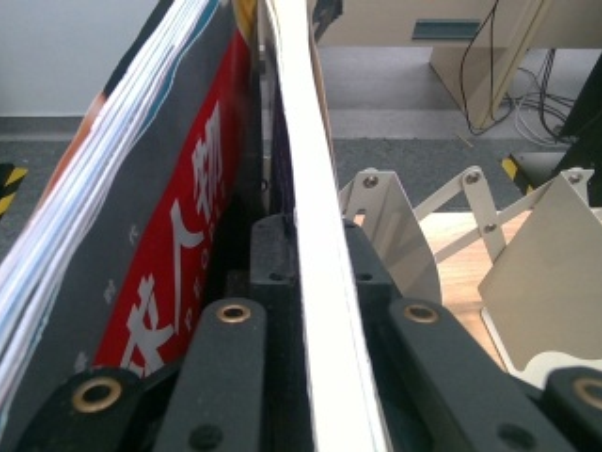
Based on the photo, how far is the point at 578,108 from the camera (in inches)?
52.63

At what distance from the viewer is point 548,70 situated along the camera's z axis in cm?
172.6

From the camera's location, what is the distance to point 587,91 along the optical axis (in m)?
1.293

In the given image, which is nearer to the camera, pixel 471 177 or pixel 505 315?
pixel 471 177

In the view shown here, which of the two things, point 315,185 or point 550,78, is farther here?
point 550,78

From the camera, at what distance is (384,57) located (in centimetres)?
208.4

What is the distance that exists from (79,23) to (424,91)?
1416 mm

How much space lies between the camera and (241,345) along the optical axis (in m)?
0.063

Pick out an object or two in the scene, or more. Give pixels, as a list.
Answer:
- dark grey book (174, 234)
- thin white-edged book (315, 217)

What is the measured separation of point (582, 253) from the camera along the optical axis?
0.259m

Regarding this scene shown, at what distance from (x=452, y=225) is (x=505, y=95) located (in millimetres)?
1449

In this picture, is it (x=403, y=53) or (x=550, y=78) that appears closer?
(x=550, y=78)

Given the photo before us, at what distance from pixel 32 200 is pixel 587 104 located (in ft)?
5.865

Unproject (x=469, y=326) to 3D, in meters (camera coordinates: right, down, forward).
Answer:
(0.144, 0.087, 0.368)

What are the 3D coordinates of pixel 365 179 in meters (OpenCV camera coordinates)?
(0.039, -0.029, 0.258)

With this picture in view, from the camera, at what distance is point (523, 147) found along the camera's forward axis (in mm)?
1673

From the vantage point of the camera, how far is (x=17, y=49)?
126.1 centimetres

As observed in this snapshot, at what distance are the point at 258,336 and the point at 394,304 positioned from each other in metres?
0.026
